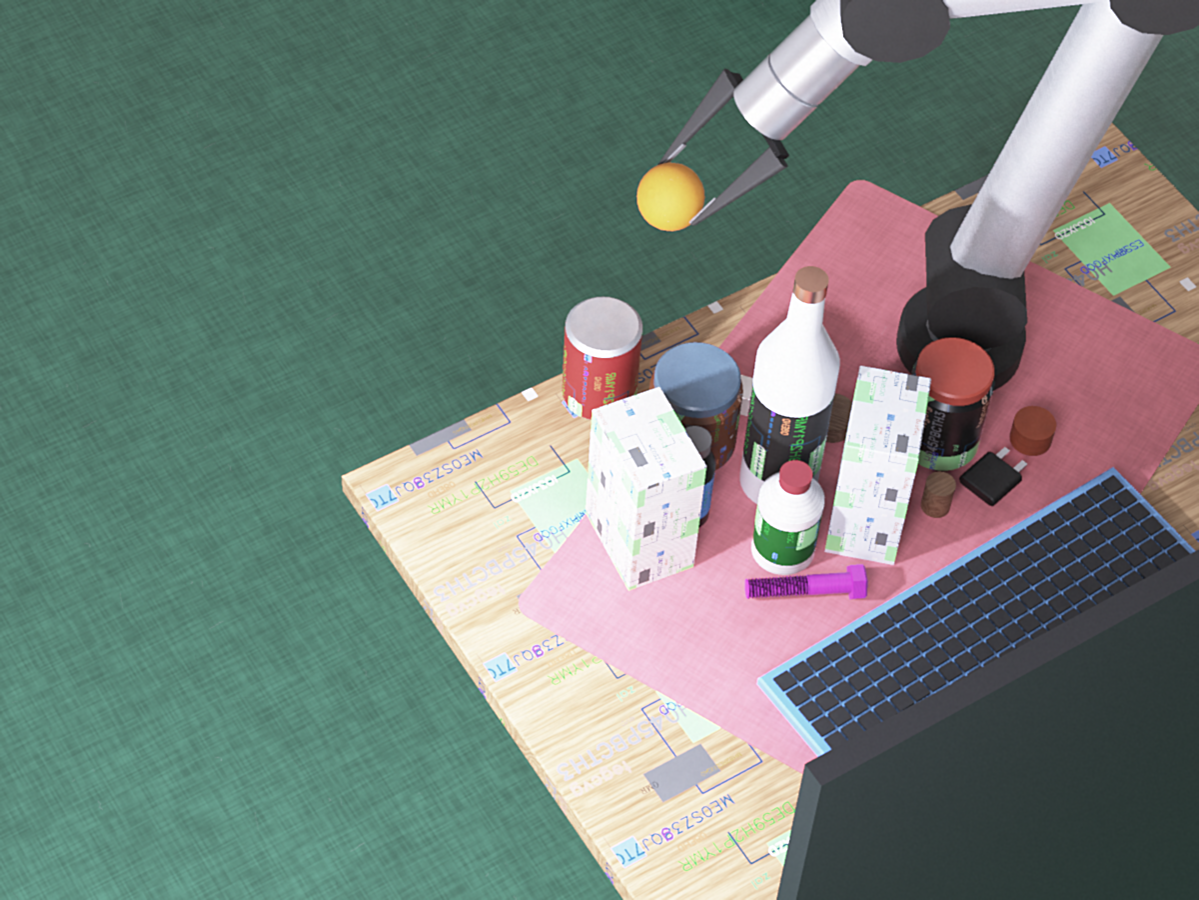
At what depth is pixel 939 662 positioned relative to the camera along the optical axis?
8.134 ft

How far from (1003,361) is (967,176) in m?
1.14

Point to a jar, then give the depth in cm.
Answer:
(703, 392), 253.9 cm

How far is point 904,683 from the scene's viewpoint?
246.4 cm

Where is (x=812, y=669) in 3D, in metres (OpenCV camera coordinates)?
(0.195, 0.201, 2.473)

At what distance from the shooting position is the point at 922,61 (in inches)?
153.29

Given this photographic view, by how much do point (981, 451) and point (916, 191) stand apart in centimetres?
115.9

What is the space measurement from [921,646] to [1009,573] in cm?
12.2

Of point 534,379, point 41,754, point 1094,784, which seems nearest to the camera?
point 1094,784

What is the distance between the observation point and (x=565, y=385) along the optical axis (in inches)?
103.82

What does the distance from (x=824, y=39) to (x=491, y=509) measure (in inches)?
21.60

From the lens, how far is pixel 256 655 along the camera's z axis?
3256 mm

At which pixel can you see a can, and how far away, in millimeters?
(600, 354), 2562 millimeters

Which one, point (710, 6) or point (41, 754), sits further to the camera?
point (710, 6)

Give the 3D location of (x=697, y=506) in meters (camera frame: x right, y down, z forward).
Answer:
(0.090, 0.052, 2.467)

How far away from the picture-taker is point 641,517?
243.8 cm

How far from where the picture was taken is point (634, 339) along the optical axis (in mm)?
2572

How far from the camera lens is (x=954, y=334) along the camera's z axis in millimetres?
2620

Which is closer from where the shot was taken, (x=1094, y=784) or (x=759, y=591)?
(x=1094, y=784)
